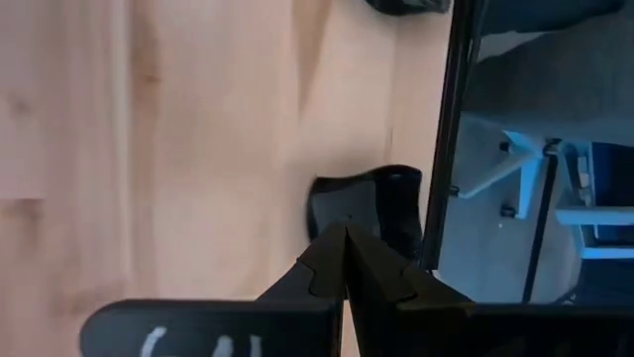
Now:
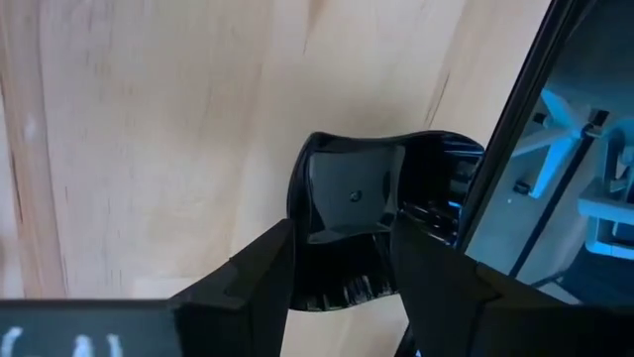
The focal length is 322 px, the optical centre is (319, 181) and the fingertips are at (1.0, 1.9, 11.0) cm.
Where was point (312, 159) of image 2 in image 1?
[314, 200]
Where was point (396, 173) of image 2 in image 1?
[373, 202]
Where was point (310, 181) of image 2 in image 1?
[315, 218]
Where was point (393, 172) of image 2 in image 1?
[371, 202]
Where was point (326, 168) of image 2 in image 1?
[326, 204]
